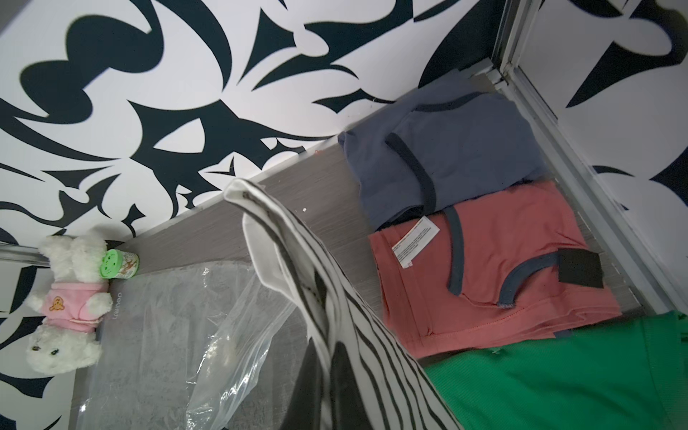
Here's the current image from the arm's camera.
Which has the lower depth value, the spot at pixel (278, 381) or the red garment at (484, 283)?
red garment at (484, 283)

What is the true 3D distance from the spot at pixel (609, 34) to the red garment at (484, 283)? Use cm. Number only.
32.4

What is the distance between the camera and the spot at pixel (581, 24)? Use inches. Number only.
12.6

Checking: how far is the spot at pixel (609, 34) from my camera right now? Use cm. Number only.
29.6

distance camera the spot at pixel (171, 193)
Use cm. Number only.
56.8

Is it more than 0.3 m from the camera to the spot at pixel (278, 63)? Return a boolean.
true

